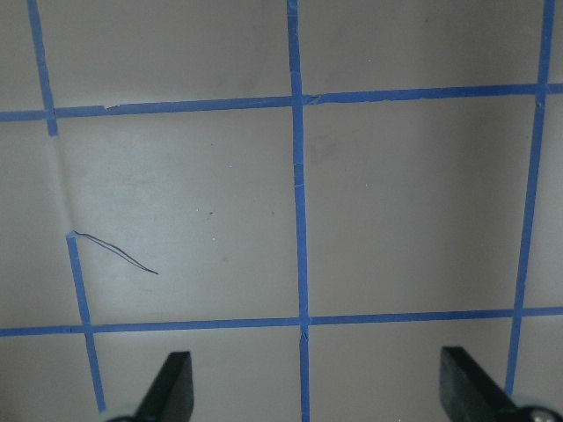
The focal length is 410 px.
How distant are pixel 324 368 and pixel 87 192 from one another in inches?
12.92

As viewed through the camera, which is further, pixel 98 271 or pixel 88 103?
pixel 98 271

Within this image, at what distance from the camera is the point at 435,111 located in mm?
403

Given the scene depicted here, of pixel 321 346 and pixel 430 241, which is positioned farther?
pixel 321 346

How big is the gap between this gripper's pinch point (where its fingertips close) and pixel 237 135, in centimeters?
28.9

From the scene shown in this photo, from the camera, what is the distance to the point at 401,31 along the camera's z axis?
385 millimetres

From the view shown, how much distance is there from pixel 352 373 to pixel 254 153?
0.28m

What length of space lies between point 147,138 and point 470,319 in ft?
1.32

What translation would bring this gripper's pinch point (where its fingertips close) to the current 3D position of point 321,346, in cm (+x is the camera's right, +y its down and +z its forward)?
(3.2, 9.9, 31.0)

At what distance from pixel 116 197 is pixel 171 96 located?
0.395 ft

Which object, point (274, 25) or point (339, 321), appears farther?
point (339, 321)

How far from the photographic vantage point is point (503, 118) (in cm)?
40.4

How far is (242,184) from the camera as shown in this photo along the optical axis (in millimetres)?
423

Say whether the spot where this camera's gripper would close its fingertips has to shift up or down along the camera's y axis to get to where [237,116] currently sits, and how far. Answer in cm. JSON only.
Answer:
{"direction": "up", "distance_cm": 15.1}

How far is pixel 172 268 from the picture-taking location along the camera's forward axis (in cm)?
44.7

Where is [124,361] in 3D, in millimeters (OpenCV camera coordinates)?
(-186, 176, 478)

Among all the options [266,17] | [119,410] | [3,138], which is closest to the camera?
[266,17]

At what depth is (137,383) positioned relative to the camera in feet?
1.59

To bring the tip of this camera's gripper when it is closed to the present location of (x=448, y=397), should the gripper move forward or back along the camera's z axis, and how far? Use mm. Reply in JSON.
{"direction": "back", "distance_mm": 22}

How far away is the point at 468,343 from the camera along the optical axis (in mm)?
468

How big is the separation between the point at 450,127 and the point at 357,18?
0.456ft

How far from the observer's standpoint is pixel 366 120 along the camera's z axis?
1.331 ft

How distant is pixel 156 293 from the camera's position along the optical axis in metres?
0.46

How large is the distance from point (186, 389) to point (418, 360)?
40.2 cm

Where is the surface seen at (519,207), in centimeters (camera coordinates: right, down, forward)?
(24.7, -0.4, 42.7)

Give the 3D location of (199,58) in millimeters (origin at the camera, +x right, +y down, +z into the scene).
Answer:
(-81, -146, 392)

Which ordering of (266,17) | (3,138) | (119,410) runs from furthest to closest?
(119,410) → (3,138) → (266,17)
